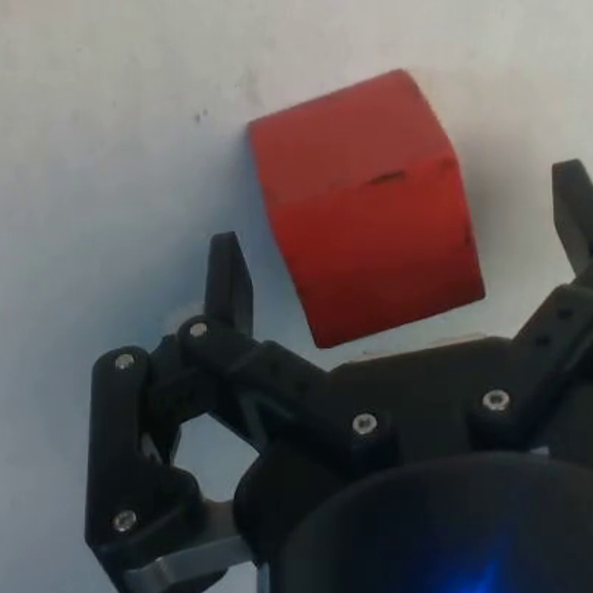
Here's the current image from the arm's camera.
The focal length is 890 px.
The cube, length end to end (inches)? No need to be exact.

~3 inches.

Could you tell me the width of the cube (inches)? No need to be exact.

~2 inches.

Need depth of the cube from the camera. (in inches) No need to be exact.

~9 inches.

